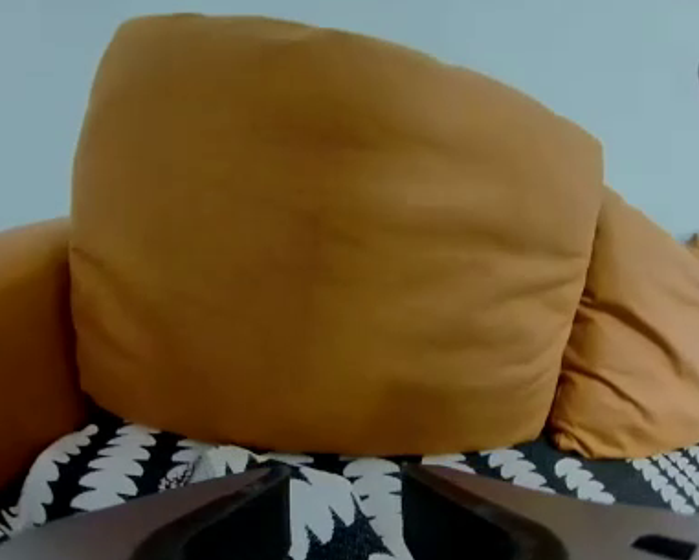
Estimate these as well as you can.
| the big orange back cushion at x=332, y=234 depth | 16.9 cm. |
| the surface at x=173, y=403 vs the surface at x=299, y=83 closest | The surface at x=299, y=83. |
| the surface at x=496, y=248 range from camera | 18.9 cm. |
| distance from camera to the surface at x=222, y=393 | 17.9 cm. |
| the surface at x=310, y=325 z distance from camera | 17.5 cm. |
